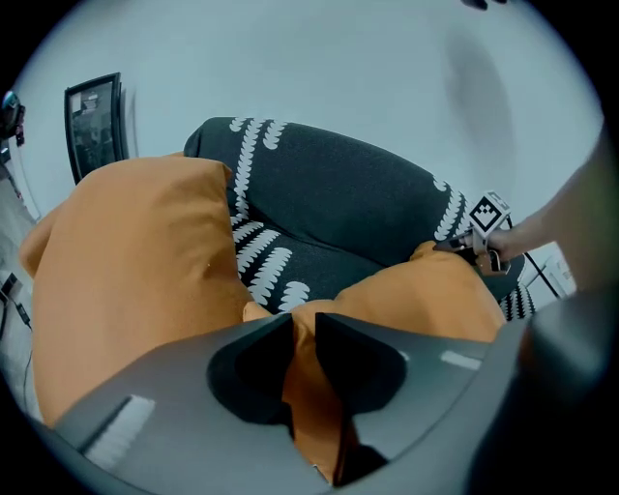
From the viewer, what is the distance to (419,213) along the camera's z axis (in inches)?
13.11

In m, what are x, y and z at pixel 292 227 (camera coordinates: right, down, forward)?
(-0.047, -0.056, 0.418)

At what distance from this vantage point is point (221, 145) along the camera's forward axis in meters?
0.347

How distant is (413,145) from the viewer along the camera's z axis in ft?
0.984

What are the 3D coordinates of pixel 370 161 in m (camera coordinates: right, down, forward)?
(0.156, -0.215, 0.321)

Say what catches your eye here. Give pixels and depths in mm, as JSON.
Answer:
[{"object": "backrest", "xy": [338, 192], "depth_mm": 355}]

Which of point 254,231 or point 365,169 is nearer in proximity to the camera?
point 365,169

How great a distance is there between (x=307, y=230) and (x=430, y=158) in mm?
420

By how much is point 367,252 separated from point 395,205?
0.499 feet

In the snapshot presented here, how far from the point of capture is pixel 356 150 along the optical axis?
319 mm

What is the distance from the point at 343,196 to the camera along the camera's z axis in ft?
1.171

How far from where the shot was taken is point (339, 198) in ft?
1.181

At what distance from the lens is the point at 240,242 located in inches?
14.65

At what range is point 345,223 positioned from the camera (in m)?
0.383

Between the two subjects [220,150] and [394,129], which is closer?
[394,129]

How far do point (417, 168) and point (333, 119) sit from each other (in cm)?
26.4

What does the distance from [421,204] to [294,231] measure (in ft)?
1.186
